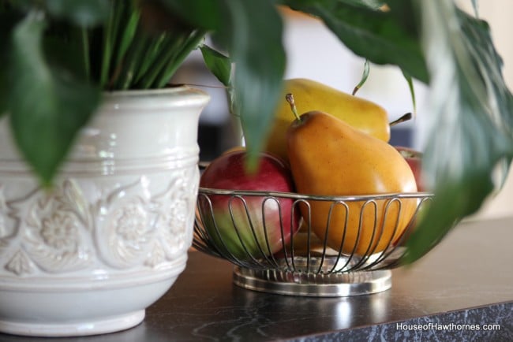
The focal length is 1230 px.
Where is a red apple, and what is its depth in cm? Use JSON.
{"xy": [257, 210], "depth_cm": 90.9}
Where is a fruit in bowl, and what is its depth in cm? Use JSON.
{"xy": [349, 176], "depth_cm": 88.3}
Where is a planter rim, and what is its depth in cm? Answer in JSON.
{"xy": [154, 98], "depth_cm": 76.6}
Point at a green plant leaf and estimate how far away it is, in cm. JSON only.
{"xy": [43, 101], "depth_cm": 62.4}
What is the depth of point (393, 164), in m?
0.891
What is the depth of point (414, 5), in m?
0.661
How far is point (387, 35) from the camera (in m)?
0.701
